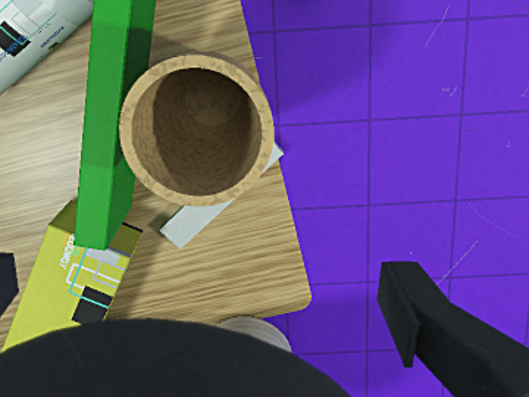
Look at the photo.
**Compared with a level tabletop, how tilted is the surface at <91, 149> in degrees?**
0 deg

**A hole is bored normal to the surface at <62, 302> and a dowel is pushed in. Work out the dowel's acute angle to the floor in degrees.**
90 deg

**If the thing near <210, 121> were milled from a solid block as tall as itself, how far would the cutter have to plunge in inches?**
3.7 inches

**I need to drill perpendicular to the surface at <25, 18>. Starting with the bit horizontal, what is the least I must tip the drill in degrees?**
62 deg

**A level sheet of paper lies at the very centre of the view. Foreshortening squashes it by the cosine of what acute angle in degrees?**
20 deg

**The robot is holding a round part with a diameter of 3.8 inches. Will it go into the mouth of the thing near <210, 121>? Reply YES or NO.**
NO

